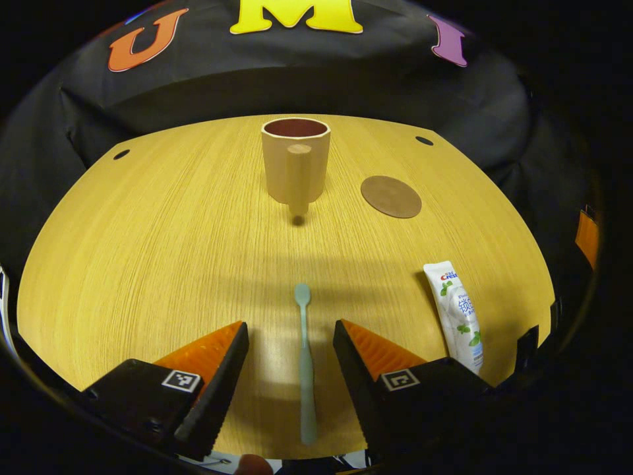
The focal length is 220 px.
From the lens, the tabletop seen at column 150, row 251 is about 0.171 m away.
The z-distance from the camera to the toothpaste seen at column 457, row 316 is 0.136 m.
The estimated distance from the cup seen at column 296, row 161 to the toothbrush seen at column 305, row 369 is 0.181 m.
